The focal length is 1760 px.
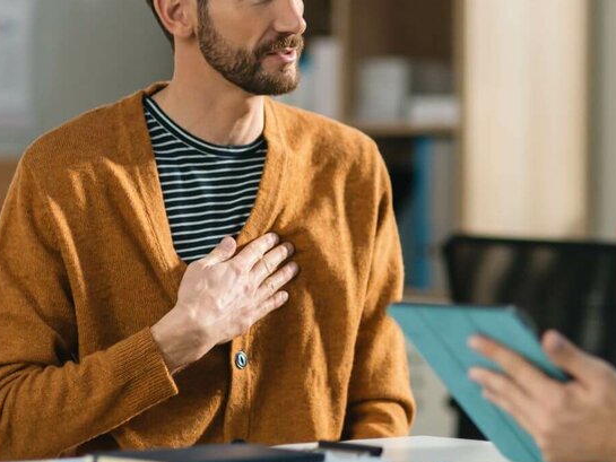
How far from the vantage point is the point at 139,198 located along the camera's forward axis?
2274mm

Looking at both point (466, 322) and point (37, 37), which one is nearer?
point (466, 322)

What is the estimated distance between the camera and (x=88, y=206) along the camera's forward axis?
2261 mm

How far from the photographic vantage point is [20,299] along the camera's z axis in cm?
222

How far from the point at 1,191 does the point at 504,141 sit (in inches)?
48.7

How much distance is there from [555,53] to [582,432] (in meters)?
2.93

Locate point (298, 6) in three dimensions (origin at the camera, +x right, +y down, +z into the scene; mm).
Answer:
(-13, -310, 2426)

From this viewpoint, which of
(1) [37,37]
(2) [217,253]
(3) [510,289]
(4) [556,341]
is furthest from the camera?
(1) [37,37]

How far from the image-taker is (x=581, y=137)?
4.47 m

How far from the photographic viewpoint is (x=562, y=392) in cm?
156

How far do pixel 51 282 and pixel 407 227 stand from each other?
7.45ft

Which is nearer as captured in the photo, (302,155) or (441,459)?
(441,459)

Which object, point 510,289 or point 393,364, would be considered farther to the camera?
point 510,289

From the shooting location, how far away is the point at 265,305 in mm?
2267

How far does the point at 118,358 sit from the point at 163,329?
0.06 metres

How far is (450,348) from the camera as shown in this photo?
1.63 meters

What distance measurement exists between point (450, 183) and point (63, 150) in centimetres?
216

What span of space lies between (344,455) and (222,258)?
0.54 m

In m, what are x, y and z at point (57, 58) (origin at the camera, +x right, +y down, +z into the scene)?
(-0.63, -0.43, 4.44)

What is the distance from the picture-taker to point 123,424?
2216 mm

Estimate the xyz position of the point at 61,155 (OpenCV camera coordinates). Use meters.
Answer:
(-0.32, -0.10, 2.29)

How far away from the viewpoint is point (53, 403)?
2.15 meters

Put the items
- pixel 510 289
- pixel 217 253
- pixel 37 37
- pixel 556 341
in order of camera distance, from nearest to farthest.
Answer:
pixel 556 341
pixel 217 253
pixel 510 289
pixel 37 37
